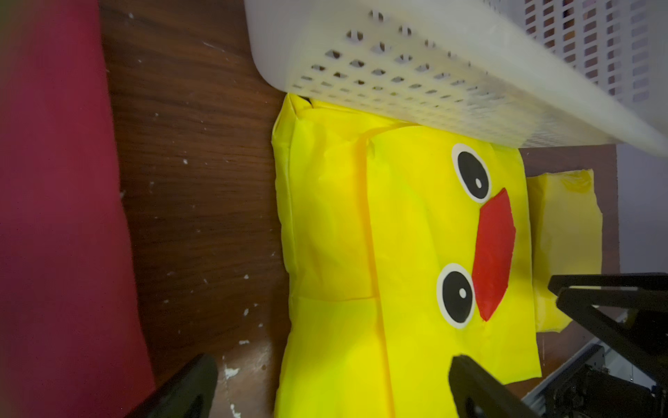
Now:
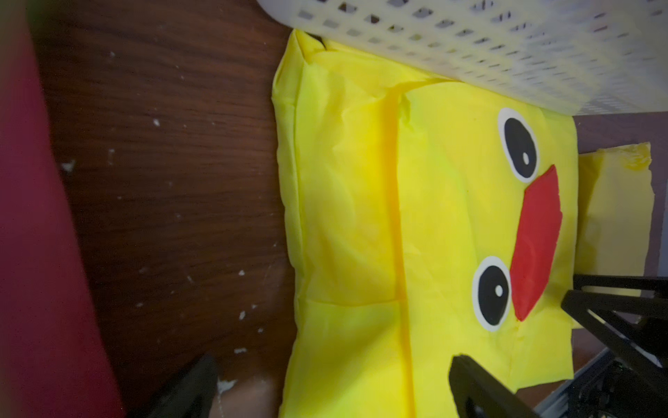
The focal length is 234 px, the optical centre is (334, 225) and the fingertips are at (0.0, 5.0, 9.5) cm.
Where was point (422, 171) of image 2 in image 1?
[388, 194]
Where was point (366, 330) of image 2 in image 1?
[347, 321]
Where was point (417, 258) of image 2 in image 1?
[387, 263]
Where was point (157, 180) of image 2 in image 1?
[184, 204]
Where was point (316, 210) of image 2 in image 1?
[306, 226]
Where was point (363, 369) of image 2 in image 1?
[345, 355]
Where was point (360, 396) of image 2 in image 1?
[345, 374]
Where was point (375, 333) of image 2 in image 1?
[355, 323]
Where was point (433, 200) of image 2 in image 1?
[398, 217]
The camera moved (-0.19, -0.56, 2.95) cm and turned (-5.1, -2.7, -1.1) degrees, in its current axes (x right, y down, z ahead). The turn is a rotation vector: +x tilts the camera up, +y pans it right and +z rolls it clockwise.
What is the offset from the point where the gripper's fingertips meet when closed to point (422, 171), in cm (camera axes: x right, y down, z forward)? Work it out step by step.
Same point in image 1: (388, 194)
Lens distortion: small
Corrected for the turn = (388, 194) rotated by (5.1, 2.7, 1.1) degrees = (402, 173)
Disparity in x = 402 - 422 = -20 px
Pixels from centre = 402 - 334 = 68 px
Depth = (focal length · move right - pixels from centre · move ahead) / disparity = (234 · (-0.19) - 68 · 2.95) / (-20) = (-44.46 - 200.6) / (-20) = -245.06 / (-20) = 12.3 cm
Right of the camera ≈ 4.6 cm
Down from the camera ≈ -2.6 cm
Offset = (right, down, depth) - fingertips = (4.6, -2.6, 12.3) - (0.0, 5.0, 9.5) = (4.6, -7.6, 2.8) cm
Between the fingers? no
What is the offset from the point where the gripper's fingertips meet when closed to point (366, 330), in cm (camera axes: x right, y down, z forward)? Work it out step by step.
Same point in image 1: (347, 321)
Lens distortion: small
Corrected for the turn = (347, 321) rotated by (5.1, 2.7, 1.1) degrees = (356, 298)
Disparity in y = 298 - 330 = -32 px
Pixels from centre = 298 - 225 = 73 px
Depth = (focal length · move down - pixels from centre · move ahead) / disparity = (234 · (-0.56) - 73 · 2.95) / (-32) = (-131.04 - 215.35) / (-32) = -346.39 / (-32) = 10.8 cm
Right of the camera ≈ 1.5 cm
Down from the camera ≈ 4.5 cm
Offset = (right, down, depth) - fingertips = (1.5, 4.5, 10.8) - (0.0, 5.0, 9.5) = (1.5, -0.5, 1.3) cm
Between the fingers? maybe
